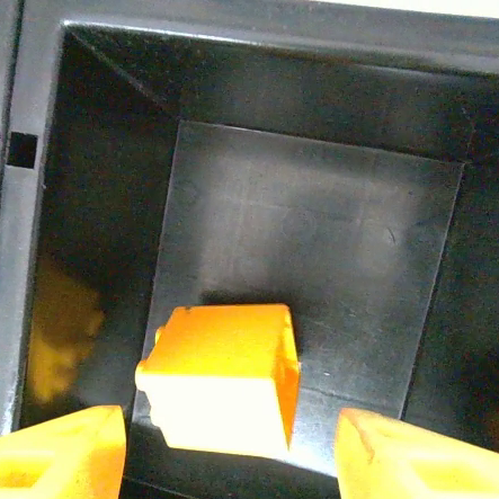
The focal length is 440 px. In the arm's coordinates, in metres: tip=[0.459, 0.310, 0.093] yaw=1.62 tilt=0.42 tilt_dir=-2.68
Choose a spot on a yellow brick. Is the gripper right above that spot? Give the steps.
Yellow brick: pixel (221, 377)
Where the gripper would land: (245, 392)
Offset right in the picture ≈ -0.007 m
Offset up in the picture ≈ 0.003 m
Picture right, in the arm's axes = (cos(yaw), sin(yaw)) = (cos(1.62), sin(1.62)) = (-0.049, 0.999)
Picture up, in the arm's axes = (-sin(yaw), cos(yaw)) = (-0.999, -0.049)
Move = offset right × picture right + offset up × picture up = -0.007 × (-0.049, 0.999) + 0.003 × (-0.999, -0.049) = (-0.003, -0.007) m
Target = tip + move = (0.459, 0.310) + (-0.003, -0.007) = (0.456, 0.303) m
Distance to move = √((-0.003)² + (-0.007)²) = 0.008 m
Lined up (within 0.02 m)? 0.008 < 0.02, so yes
